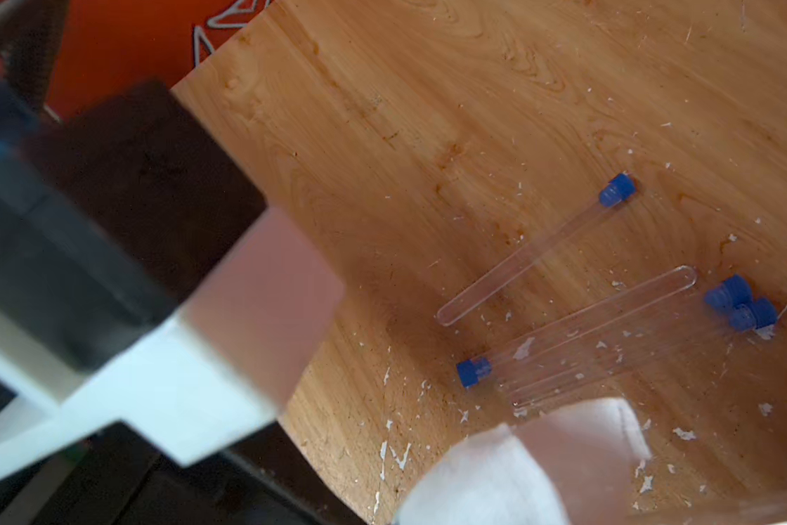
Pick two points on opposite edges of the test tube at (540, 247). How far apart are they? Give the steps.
True size: about 16.4 cm
Opposite edges: (439, 322), (632, 180)
Apparent size = sqrt((632 - 439)^2 + (322 - 180)^2) = 240 px
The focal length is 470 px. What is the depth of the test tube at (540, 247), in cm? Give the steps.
Depth = focal length * true size / apparent size = 470 * 16.4 / 240 = 32.1 cm
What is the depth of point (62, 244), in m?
0.07
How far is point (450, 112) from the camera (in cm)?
41.6
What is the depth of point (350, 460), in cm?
33.1
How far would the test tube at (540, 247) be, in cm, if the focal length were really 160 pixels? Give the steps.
Depth = focal length * true size / apparent size = 160 * 16.4 / 240 = 10.9 cm
